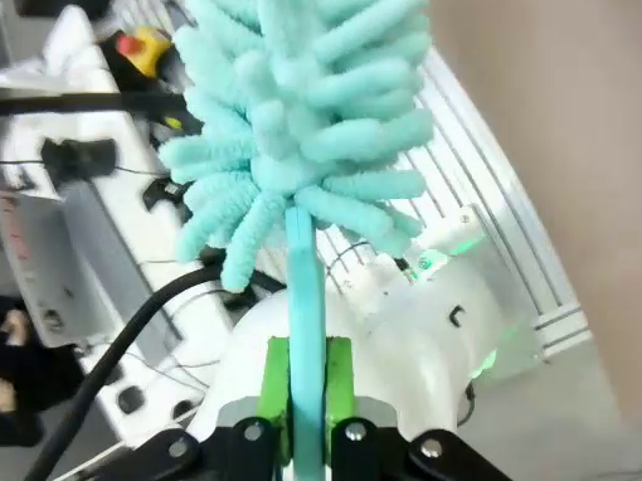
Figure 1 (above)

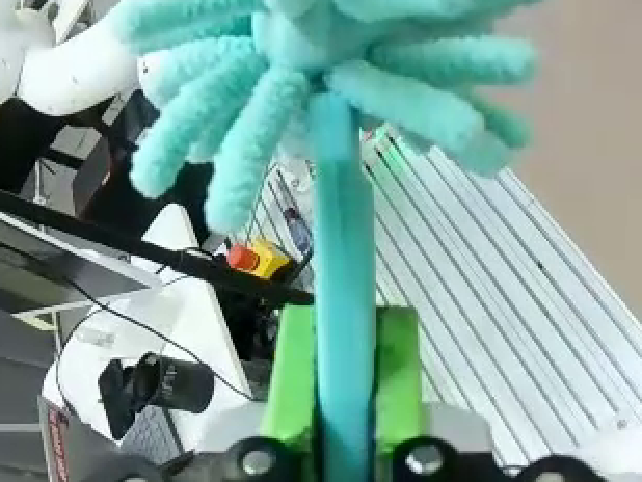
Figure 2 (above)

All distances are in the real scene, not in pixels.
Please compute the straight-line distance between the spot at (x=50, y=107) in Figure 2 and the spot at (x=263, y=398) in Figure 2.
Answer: The spot at (x=263, y=398) in Figure 2 lies at a distance from the spot at (x=50, y=107) in Figure 2 of about 55 centimeters.
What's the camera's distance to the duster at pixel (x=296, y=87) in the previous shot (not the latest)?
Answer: The duster at pixel (x=296, y=87) in the previous shot (not the latest) has a depth from the camera of 10 centimeters.
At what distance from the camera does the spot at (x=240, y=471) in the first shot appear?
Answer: The picture puts the spot at (x=240, y=471) in the first shot at a depth of 8 centimeters.
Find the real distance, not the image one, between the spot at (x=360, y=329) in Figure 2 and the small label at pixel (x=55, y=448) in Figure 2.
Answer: As the crow flies, the spot at (x=360, y=329) in Figure 2 to the small label at pixel (x=55, y=448) in Figure 2 is 108 centimeters.
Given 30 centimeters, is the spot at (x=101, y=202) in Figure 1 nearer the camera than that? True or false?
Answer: false
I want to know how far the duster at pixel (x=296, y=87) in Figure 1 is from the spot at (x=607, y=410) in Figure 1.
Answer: The direct distance between the duster at pixel (x=296, y=87) in Figure 1 and the spot at (x=607, y=410) in Figure 1 works out to 149 centimeters.
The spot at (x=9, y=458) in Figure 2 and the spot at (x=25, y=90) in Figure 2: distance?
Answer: A string stretched from the spot at (x=9, y=458) in Figure 2 to the spot at (x=25, y=90) in Figure 2 would measure 271 centimeters.
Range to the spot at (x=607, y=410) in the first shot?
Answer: Seen from the camera, the spot at (x=607, y=410) in the first shot lies at a depth of 115 centimeters.
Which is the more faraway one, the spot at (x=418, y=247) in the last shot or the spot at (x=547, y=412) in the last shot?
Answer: Of the spot at (x=418, y=247) in the last shot and the spot at (x=547, y=412) in the last shot, the one with the larger depth is the spot at (x=418, y=247) in the last shot.
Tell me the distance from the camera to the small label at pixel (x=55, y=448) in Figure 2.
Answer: The z-distance from the camera to the small label at pixel (x=55, y=448) in Figure 2 is 107 centimeters.
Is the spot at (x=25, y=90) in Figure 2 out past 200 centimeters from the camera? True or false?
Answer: false
